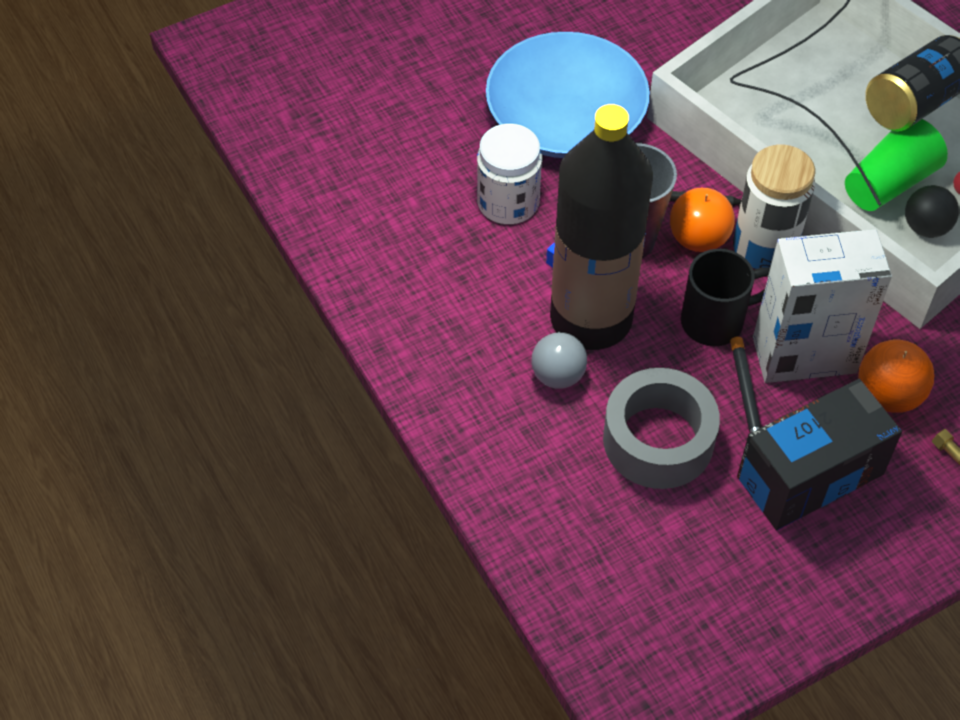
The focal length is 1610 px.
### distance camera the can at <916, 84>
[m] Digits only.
1.7

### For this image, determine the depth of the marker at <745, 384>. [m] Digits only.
1.6

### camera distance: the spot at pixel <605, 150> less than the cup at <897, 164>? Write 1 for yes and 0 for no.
1

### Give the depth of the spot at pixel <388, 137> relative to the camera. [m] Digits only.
1.8

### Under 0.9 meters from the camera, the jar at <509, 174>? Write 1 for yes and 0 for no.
0

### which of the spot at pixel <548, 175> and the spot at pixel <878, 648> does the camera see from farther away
spot at pixel <878, 648>

